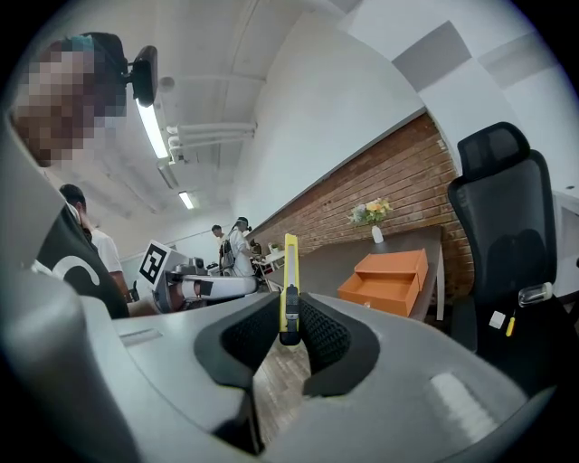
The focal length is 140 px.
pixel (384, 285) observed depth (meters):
0.41
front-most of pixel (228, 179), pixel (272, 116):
pixel (272, 116)
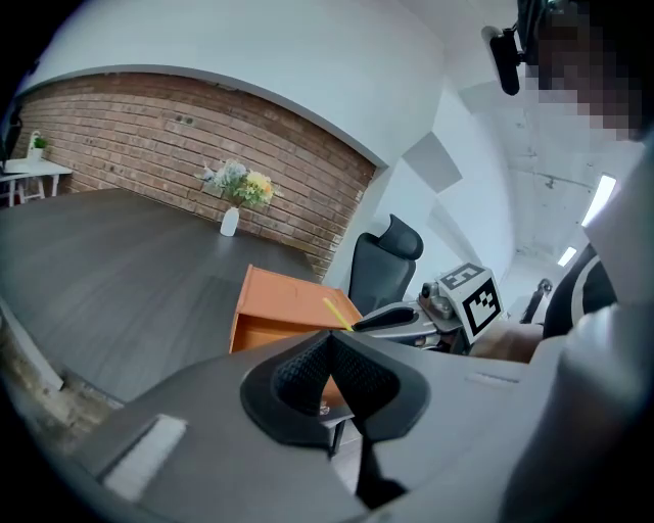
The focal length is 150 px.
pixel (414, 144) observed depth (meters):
0.61
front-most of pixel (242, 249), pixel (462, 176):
pixel (242, 249)
